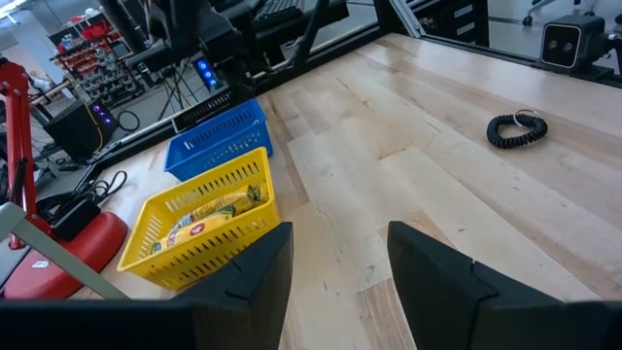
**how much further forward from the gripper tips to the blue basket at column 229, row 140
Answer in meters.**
0.315 meters more.

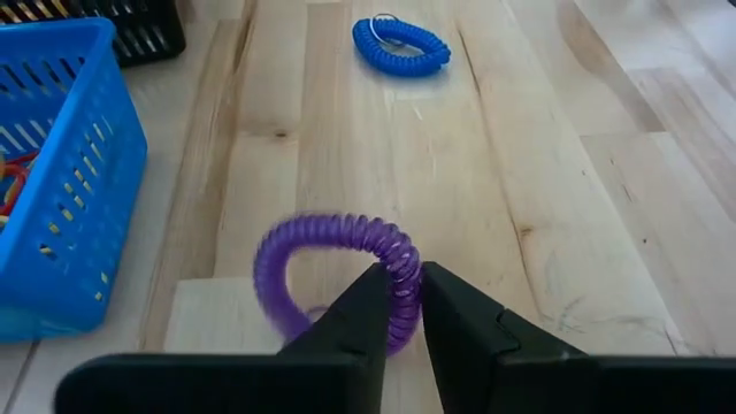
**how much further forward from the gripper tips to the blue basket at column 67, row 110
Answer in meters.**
0.016 meters more.

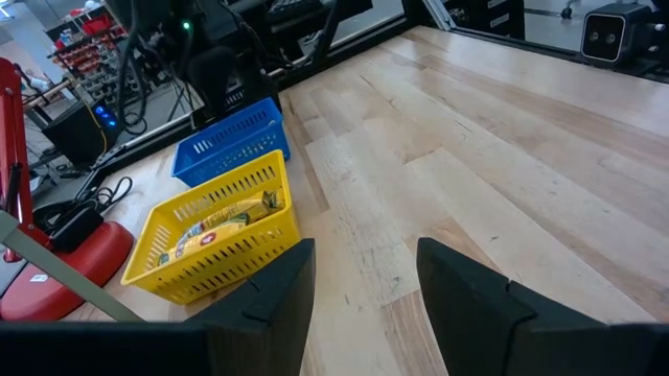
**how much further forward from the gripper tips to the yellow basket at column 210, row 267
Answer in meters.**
0.150 meters more.

